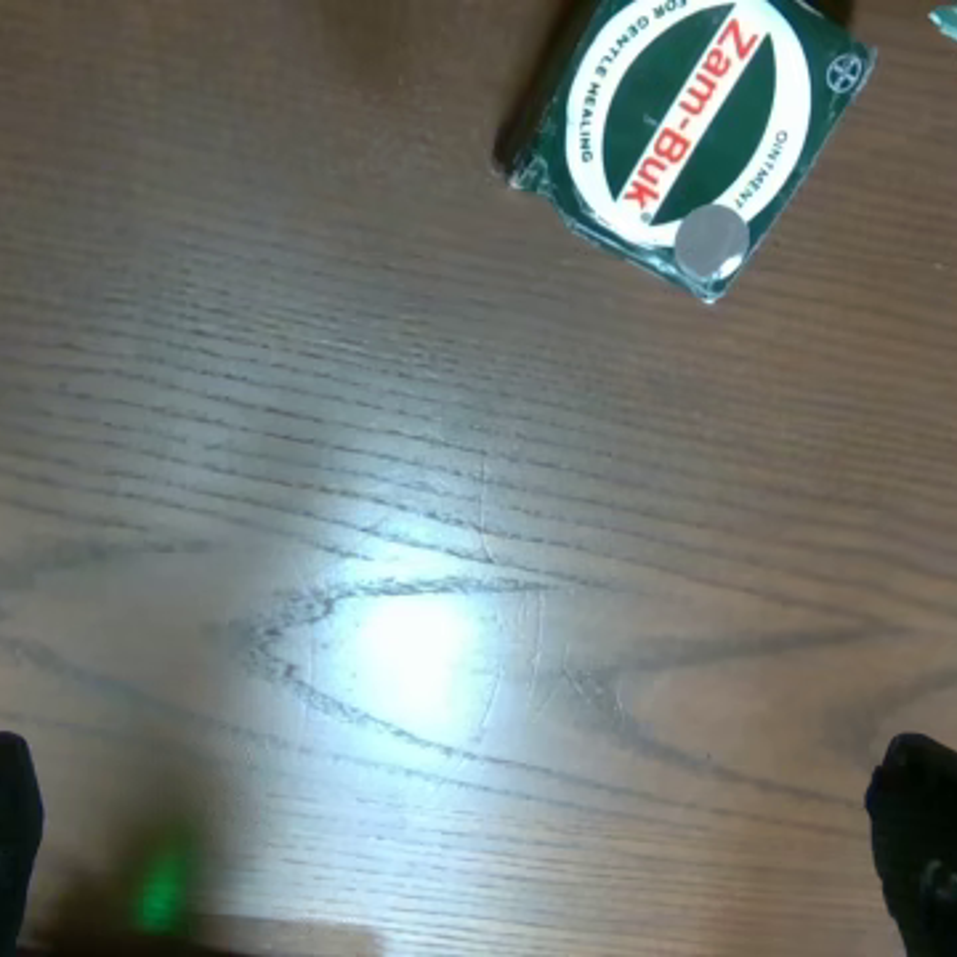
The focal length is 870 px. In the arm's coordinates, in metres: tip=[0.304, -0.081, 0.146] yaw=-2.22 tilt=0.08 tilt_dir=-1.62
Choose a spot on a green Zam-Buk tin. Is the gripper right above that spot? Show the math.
Green Zam-Buk tin: at (697, 89)
Spot straight below the gripper: (410, 372)
Gap right in the picture ≈ 0.062 m
Gap up in the picture ≈ 0.072 m
Picture right, in the arm's axes = (cos(yaw), sin(yaw)) = (cos(-2.22), sin(-2.22)) = (-0.605, -0.797)
Picture up, in the arm's axes = (-sin(yaw), cos(yaw)) = (0.797, -0.605)
Move = gap right × picture right + gap up × picture up = 0.062 × (-0.605, -0.797) + 0.072 × (0.797, -0.605) = (0.020, -0.093) m
Target = tip + move = (0.304, -0.081) + (0.020, -0.093) = (0.324, -0.174) m
Distance to move = √(0.020² + (-0.093)²) = 0.095 m
Lined up (within 0.02 m)? 0.095 ≥ 0.02, so no
